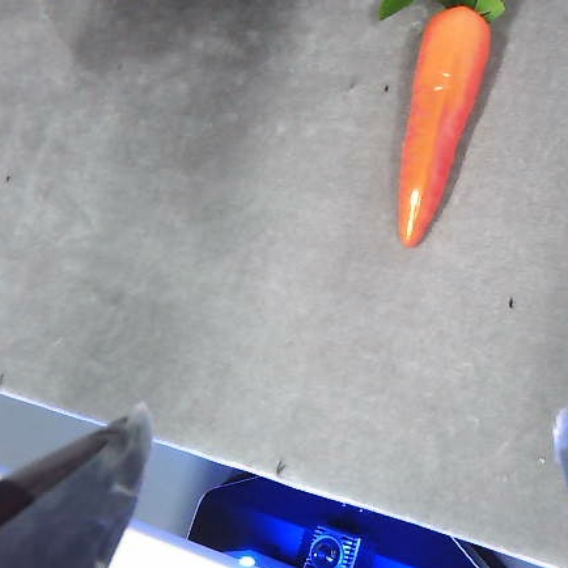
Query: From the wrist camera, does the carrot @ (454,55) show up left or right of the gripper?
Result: For the carrot @ (454,55), it's right.
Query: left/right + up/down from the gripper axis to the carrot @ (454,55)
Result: Shift 5.5 centimetres right and 8.7 centimetres up.
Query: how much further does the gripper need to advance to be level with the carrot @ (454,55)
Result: 25.0 centimetres forward.
